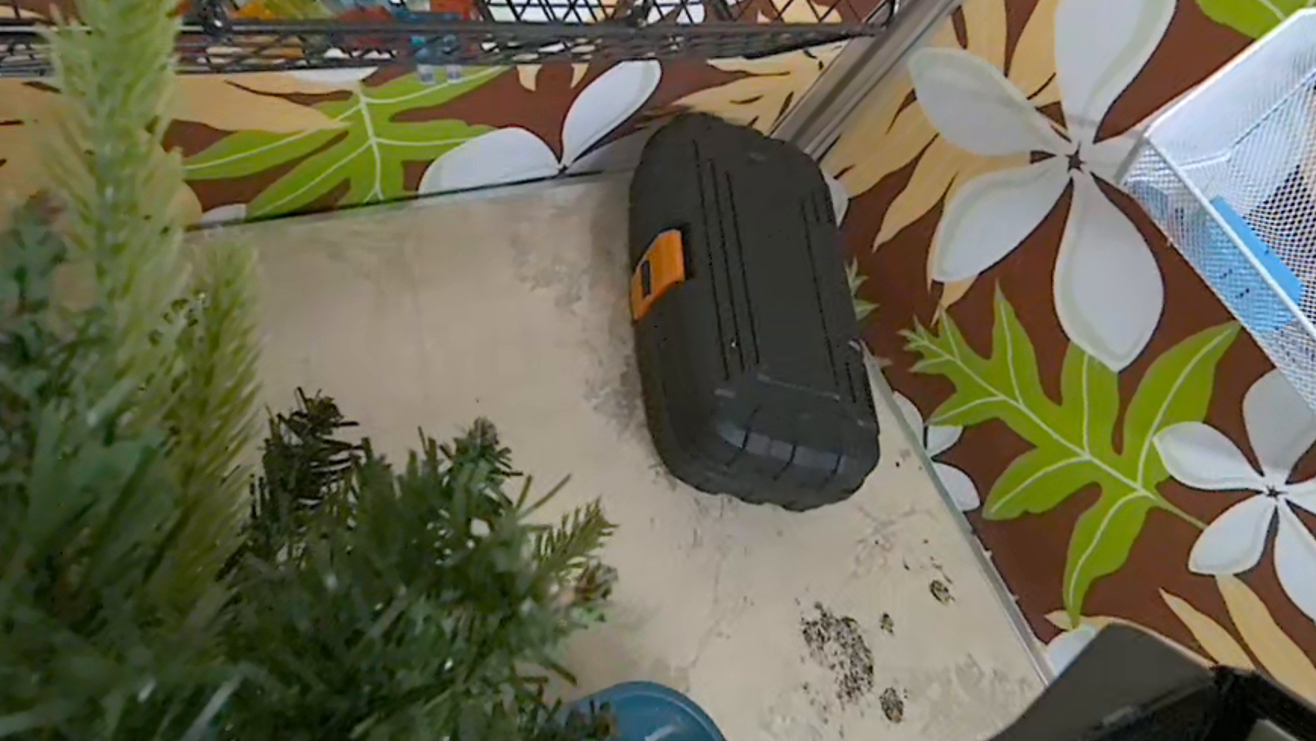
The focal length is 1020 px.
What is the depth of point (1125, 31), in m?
0.654
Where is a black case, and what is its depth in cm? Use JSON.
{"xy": [753, 378], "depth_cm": 59.7}
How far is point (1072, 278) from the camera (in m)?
0.710
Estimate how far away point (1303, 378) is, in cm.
48.9
